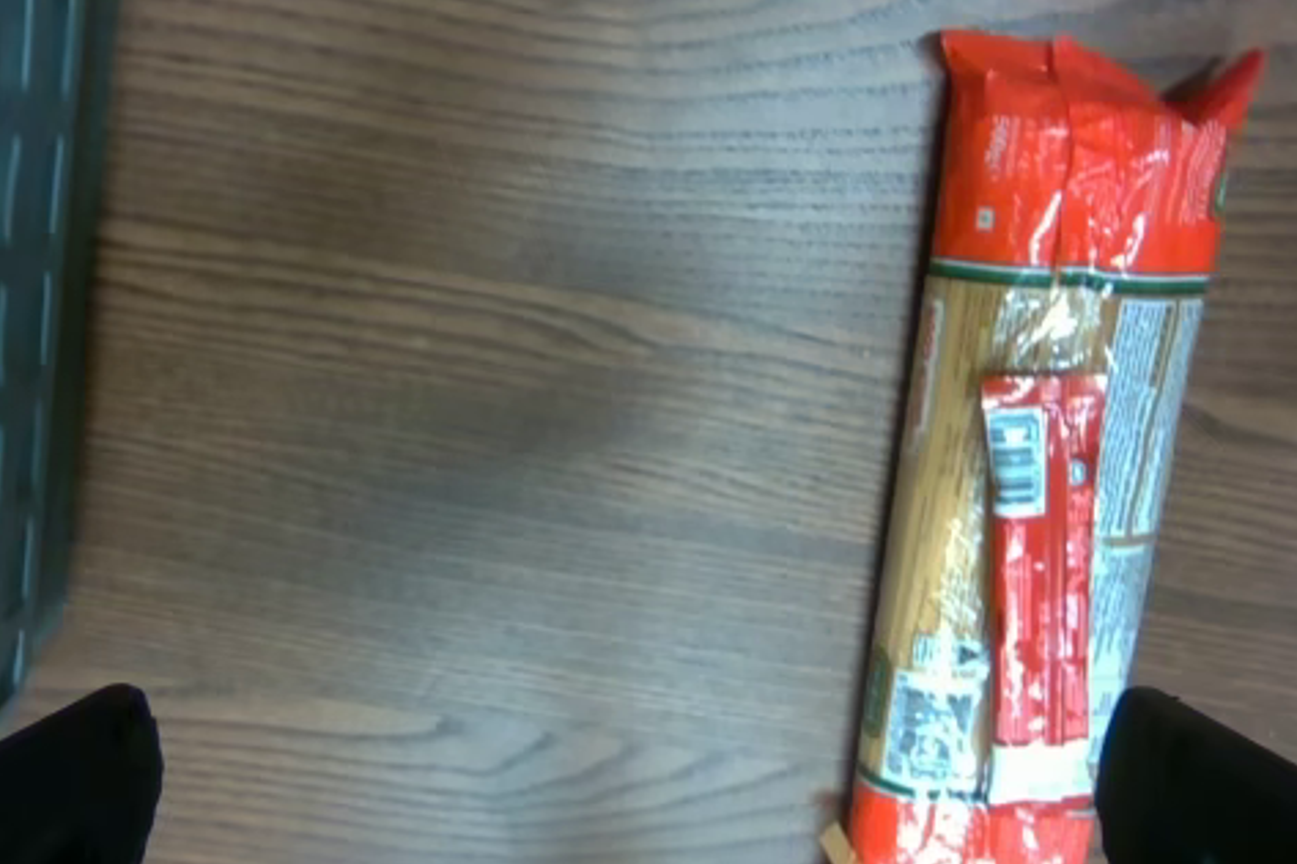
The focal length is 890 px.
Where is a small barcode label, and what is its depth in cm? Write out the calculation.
Location: (1015, 423)
Opposite edges: (1015, 410), (1021, 517)
Apparent size = √((1021 - 1015)² + (517 - 410)²) = 107 px
Real size ≈ 3.2 cm
Depth = focal length × real size / apparent size = 890 × 3.2 / 107 = 26.6 cm
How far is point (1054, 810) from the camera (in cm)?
30.3
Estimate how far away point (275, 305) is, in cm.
28.7
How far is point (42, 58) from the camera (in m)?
0.229
